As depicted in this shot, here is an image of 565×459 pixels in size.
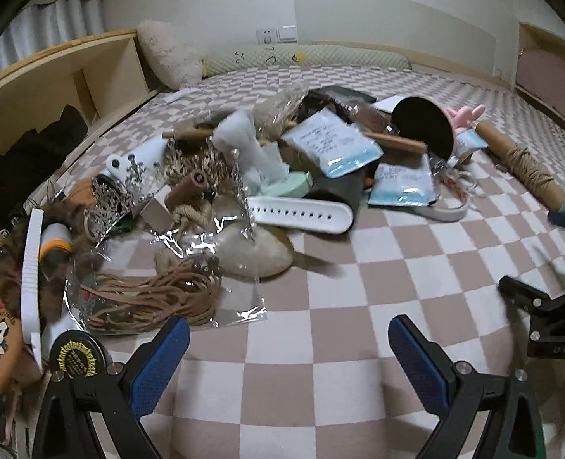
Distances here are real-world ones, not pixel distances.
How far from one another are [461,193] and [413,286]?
0.15m

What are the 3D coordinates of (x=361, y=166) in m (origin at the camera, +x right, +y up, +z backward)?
(0.075, 0.060, -0.213)

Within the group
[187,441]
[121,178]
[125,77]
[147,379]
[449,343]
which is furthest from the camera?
[125,77]

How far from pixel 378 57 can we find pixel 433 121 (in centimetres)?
83.1

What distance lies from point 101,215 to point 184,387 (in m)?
0.16

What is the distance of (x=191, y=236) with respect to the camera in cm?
16.6

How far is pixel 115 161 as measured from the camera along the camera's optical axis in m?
0.18

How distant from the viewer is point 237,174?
17.6 centimetres

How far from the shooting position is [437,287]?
0.14 metres

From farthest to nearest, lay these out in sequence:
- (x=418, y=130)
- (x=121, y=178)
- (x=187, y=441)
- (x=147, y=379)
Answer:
(x=418, y=130) → (x=121, y=178) → (x=187, y=441) → (x=147, y=379)

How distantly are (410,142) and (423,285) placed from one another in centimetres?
14.9

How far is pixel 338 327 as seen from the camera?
0.448 ft

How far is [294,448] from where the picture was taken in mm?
82

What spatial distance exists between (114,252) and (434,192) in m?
0.32

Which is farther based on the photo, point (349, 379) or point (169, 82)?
point (169, 82)

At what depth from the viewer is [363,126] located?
0.804 feet

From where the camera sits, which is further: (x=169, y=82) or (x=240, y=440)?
(x=169, y=82)

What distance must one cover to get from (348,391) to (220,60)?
1.05m

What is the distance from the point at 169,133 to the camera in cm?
19.7

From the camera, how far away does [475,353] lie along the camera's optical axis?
0.334 feet

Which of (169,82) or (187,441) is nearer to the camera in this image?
(187,441)

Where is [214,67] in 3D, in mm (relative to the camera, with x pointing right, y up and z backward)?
(-271, 657, -768)

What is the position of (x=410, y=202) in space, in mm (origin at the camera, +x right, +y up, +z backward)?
(120, 28, -201)
